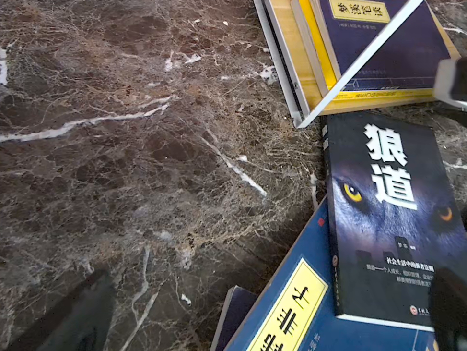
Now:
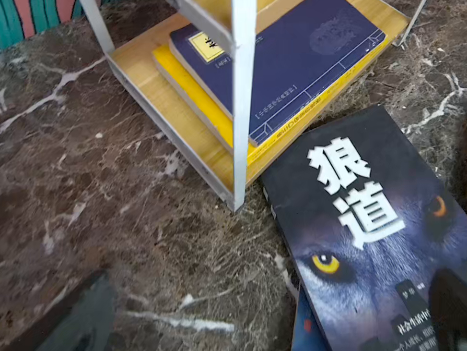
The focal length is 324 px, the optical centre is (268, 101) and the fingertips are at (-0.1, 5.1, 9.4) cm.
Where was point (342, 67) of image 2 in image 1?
[422, 83]
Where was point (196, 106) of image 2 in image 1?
[310, 42]
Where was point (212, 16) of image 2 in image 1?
out of view
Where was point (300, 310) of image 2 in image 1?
[319, 211]
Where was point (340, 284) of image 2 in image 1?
[357, 210]
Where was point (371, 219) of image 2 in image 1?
[394, 190]
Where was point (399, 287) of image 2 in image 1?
[397, 238]
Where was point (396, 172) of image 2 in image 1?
[425, 175]
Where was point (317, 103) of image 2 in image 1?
[393, 94]
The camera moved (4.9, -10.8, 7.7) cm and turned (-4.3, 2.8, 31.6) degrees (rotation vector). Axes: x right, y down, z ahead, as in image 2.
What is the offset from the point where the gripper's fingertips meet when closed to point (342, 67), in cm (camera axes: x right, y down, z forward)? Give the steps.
In image 1: (422, 83)
Lens distortion: small
Without the rotation = (422, 83) rotated by (4.3, -2.8, -31.6) degrees = (368, -14)
Parallax in y = -14 − 67 = -81 px
Pixels from centre = -14 − 101 = -115 px
Depth = (focal length × move down − pixels from centre × move ahead) / parallax = (324 × (-10.8) − (-115) × 7.7) / (-81) = (-3499.2 − (-885.5)) / (-81) = -2613.7 / (-81) = 32.3 cm
Right of the camera ≈ 7.4 cm
Down from the camera ≈ -3.1 cm
Offset = (right, down, depth) − fingertips = (7.4, -3.1, 32.3) − (-0.1, 5.1, 9.4) = (7.5, -8.2, 22.9) cm
Between the fingers? no
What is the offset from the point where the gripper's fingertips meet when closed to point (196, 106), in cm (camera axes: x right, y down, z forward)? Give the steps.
In image 1: (310, 42)
Lens distortion: small
Without the rotation = (310, 42) rotated by (4.3, -2.8, -31.6) degrees = (251, 9)
Parallax in y = 9 − 106 = -97 px
Pixels from centre = 9 − 101 = -92 px
Depth = (focal length × move down − pixels from centre × move ahead) / parallax = (324 × (-10.8) − (-92) × 7.7) / (-97) = (-3499.2 − (-708.4)) / (-97) = -2790.8 / (-97) = 28.8 cm
Right of the camera = (x − centre x) × depth / focal length = (196 − 268) × 28.8 / 324 = -6.4 cm
Down from the camera = (y − centre y) × depth / focal length = (106 − 101) × 28.8 / 324 = 0.4 cm
Offset = (right, down, depth) − fingertips = (-6.4, 0.4, 28.8) − (-0.1, 5.1, 9.4) = (-6.3, -4.7, 19.4) cm
Between the fingers? no
